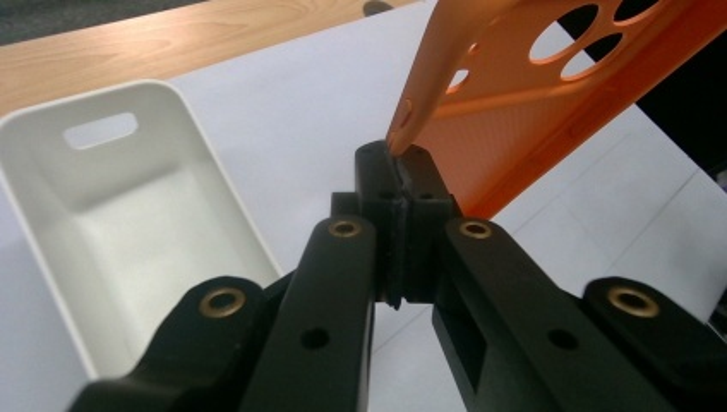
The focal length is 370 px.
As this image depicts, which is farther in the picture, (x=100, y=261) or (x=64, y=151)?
(x=100, y=261)

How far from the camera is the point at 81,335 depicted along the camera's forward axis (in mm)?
164

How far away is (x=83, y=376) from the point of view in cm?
23.2

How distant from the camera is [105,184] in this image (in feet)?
0.885

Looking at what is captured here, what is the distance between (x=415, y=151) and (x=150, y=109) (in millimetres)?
206

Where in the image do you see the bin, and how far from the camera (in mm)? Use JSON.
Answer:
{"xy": [129, 198], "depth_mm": 282}

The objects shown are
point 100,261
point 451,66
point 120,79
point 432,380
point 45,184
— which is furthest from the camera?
point 120,79

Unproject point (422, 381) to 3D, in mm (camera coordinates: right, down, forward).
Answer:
(46, 138, 292)

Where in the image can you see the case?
(549, 95)

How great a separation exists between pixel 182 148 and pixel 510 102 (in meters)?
0.251

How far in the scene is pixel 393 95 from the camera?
0.402 meters

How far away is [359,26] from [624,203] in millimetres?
377

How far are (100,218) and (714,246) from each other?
25.67 inches

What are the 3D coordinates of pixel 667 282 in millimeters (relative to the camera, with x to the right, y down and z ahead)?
(338, 84, 410)

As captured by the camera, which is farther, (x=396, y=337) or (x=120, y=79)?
(x=120, y=79)

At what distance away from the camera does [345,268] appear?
0.224 feet

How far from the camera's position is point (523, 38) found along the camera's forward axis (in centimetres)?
9.9

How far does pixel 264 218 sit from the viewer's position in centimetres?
30.7

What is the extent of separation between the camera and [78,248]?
24.3 centimetres
